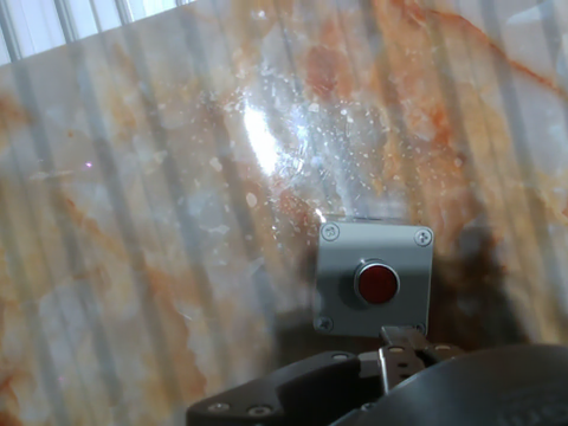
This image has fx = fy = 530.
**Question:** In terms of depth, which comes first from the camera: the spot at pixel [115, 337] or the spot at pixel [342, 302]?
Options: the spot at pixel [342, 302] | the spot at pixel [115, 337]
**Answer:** the spot at pixel [342, 302]

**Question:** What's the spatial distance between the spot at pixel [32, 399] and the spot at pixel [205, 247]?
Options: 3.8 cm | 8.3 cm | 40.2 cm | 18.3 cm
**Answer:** 18.3 cm

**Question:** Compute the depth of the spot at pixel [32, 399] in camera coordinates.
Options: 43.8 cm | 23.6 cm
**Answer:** 43.8 cm

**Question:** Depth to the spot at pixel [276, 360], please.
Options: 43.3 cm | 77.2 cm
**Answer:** 43.3 cm

